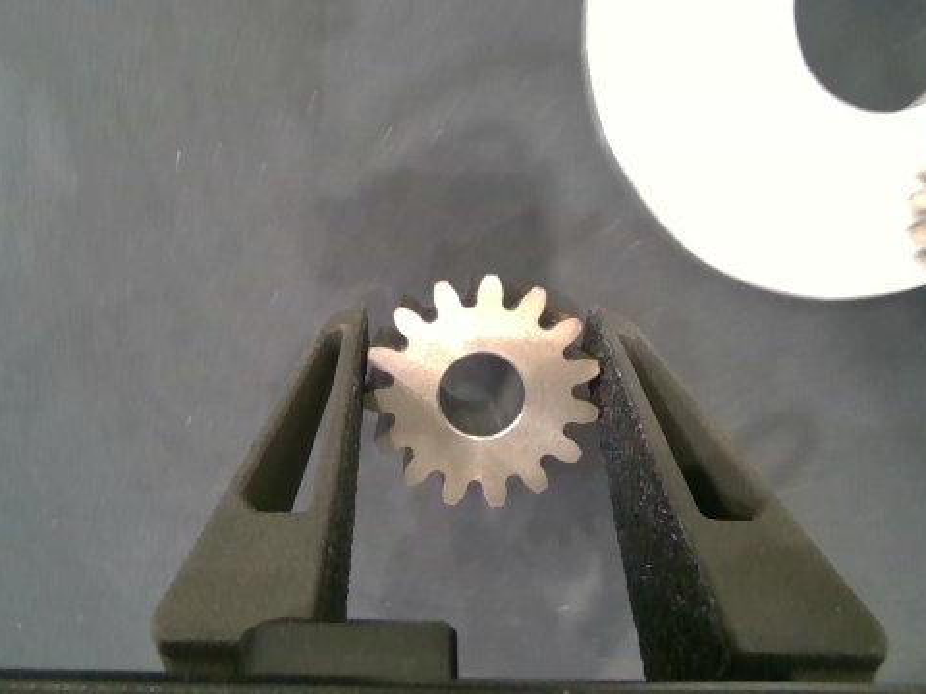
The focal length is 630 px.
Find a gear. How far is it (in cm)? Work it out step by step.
Pixel: (475, 436)
Endpoints: (483, 280), (483, 490)
Size in the image = 490 - 280 = 210 px
Physical size ~ 3.7 cm
Depth = focal length * physical size / size in the image = 630 * 3.7 / 210 = 11.1 cm
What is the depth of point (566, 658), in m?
0.20
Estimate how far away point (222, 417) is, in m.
0.17
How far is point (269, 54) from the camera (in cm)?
15.2
